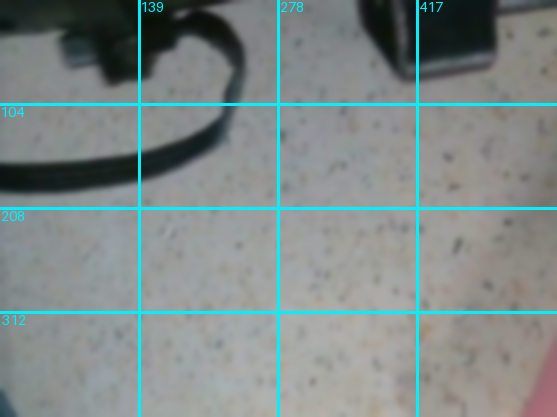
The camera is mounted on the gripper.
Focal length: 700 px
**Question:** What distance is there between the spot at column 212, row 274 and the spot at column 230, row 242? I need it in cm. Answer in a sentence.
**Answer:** Measured in 3D, the distance from the spot at column 212, row 274 to the spot at column 230, row 242 is 1.5 cm.

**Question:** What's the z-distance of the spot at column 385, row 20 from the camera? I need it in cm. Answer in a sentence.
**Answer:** From the viewpoint of this photo, the spot at column 385, row 20 is 7.0 cm away.

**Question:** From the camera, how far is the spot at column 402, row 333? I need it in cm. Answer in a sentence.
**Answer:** The distance between the lens and the spot at column 402, row 333 is 18.1 cm.

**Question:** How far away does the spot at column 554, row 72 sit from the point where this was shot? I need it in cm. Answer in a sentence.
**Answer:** The estimated depth of the spot at column 554, row 72 from the camera is 14.9 cm.

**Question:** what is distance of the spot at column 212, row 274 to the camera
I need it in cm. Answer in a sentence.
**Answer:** The spot at column 212, row 274 is at a depth of 24.6 cm.

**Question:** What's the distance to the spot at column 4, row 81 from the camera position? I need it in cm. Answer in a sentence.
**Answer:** Seen from the camera, the spot at column 4, row 81 lies at a depth of 39.7 cm.

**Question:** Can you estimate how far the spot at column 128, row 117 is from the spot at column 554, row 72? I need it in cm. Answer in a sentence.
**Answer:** The distance separating the spot at column 554, row 72 and the spot at column 128, row 117 is roughly 18.9 cm.

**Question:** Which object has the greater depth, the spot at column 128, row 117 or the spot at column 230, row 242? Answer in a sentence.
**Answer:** Comparing how far the spot at column 128, row 117 and the spot at column 230, row 242 are from the camera, the farther is the spot at column 128, row 117.

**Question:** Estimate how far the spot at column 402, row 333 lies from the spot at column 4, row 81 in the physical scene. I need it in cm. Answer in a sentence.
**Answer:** The Euclidean distance from the spot at column 4, row 81 to the spot at column 402, row 333 measures 29.9 cm.

